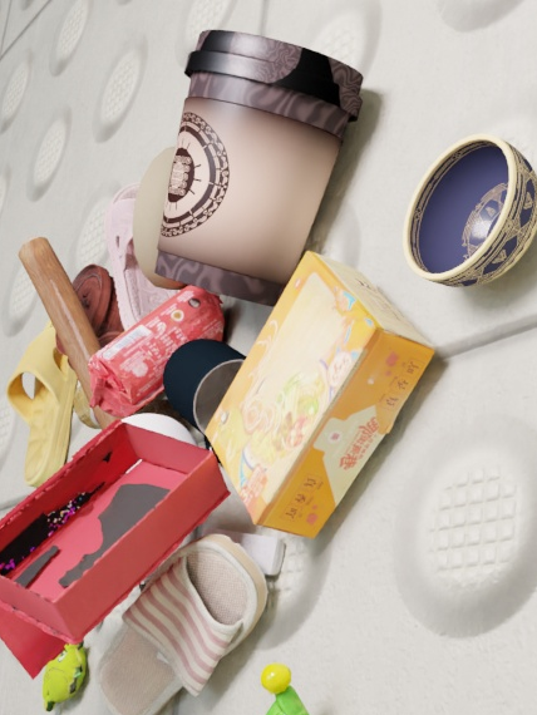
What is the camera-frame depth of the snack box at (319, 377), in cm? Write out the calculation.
Opposite edges: (379, 290), (249, 517)
Actual size across the line of sight ≈ 22.2 cm
Apparent size = √((379 − 249)² + (517 − 290)²) = 262 px
Focal length ≈ 1150 px
Distance from the camera = focal length × actual size ÷ apparent size = 1150 × 22.2 ÷ 262 = 97.4 cm
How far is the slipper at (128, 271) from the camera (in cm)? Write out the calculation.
Opposite edges: (112, 197), (152, 311)
Actual size across the line of sight ≈ 13.9 cm
Apparent size = √((152 − 112)² + (311 − 197)²) = 121 px
Distance from the camera = focal length × actual size ÷ apparent size = 1150 × 13.9 ÷ 121 = 132.1 cm
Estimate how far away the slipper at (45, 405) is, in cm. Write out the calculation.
Opposite edges: (50, 325), (31, 487)
Actual size across the line of sight ≈ 21.9 cm
Apparent size = √((50 − 31)² + (487 − 325)²) = 163 px
Distance from the camera = focal length × actual size ÷ apparent size = 1150 × 21.9 ÷ 163 = 154.5 cm
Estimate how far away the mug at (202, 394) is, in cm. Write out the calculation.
Opposite edges: (224, 342), (181, 421)
Actual size across the line of sight ≈ 9.0 cm
Apparent size = √((224 − 181)² + (421 − 342)²) = 90 px
Distance from the camera = focal length × actual size ÷ apparent size = 1150 × 9.0 ÷ 90 = 115.0 cm
